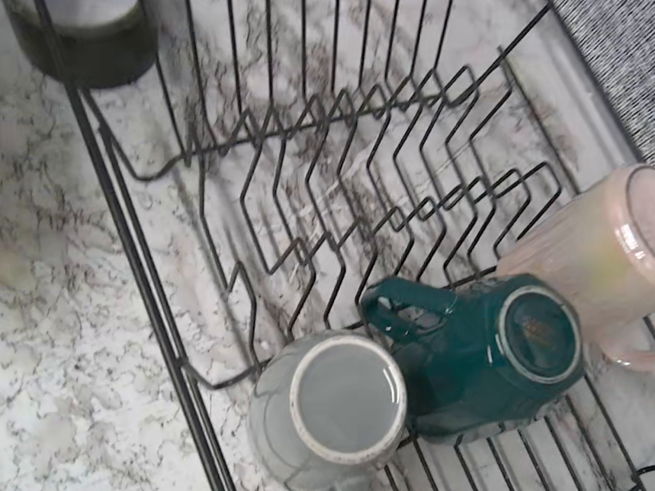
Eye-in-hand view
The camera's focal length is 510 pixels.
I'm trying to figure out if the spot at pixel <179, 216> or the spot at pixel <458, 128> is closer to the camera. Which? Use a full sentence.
Of the spot at pixel <179, 216> and the spot at pixel <458, 128>, nearest the camera position is the spot at pixel <179, 216>.
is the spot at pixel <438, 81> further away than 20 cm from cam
Yes.
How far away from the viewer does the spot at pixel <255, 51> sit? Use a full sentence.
The estimated depth of the spot at pixel <255, 51> from the camera is 46 cm.
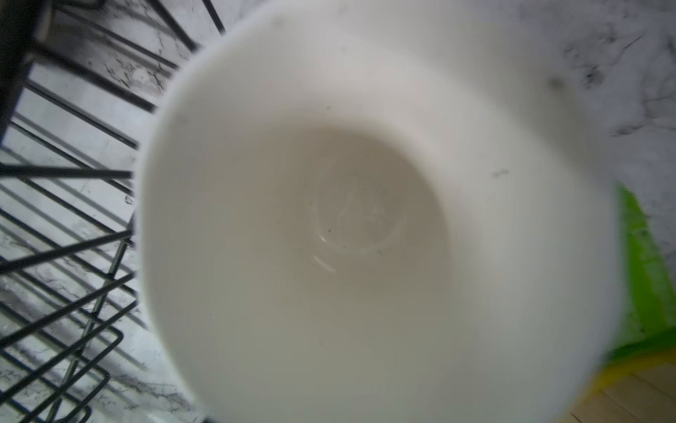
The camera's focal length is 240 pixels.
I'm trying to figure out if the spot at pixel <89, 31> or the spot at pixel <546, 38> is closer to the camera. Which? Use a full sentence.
Of the spot at pixel <89, 31> and the spot at pixel <546, 38>, nearest the camera position is the spot at pixel <546, 38>.
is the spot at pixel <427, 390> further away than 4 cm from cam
Yes.
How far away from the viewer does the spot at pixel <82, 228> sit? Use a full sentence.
The estimated depth of the spot at pixel <82, 228> from the camera is 17 cm.
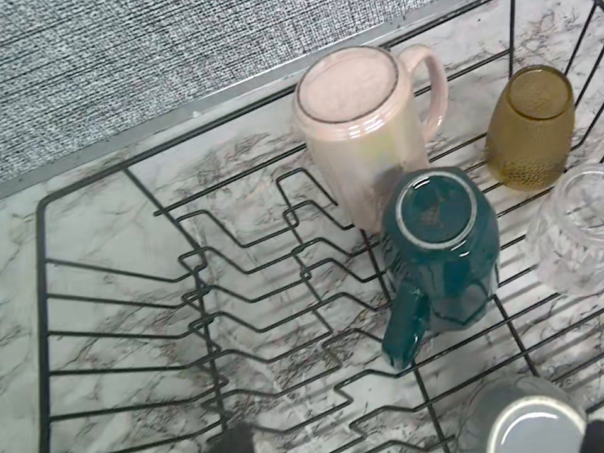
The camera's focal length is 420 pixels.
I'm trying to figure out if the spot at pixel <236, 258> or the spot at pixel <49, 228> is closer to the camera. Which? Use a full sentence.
Of the spot at pixel <236, 258> and the spot at pixel <49, 228>, nearest the camera position is the spot at pixel <236, 258>.
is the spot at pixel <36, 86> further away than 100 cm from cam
No.
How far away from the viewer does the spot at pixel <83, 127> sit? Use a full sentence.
The estimated depth of the spot at pixel <83, 127> from the camera is 55 cm.
